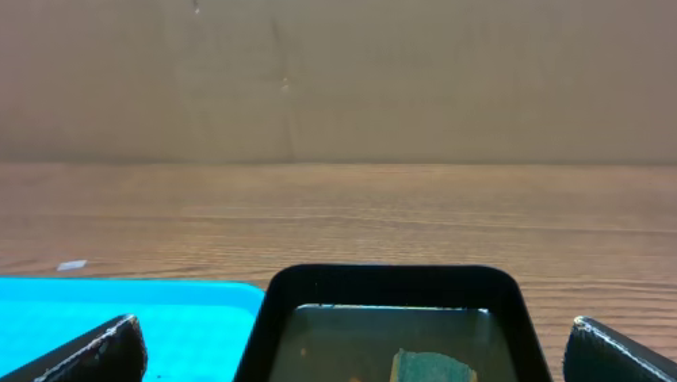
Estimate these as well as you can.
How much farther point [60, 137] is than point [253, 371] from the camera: 420 mm.
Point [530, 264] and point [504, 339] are 111 mm apart.
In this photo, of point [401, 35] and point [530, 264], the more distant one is point [401, 35].
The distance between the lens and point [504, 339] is 322 mm.
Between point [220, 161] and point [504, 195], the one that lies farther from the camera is point [220, 161].
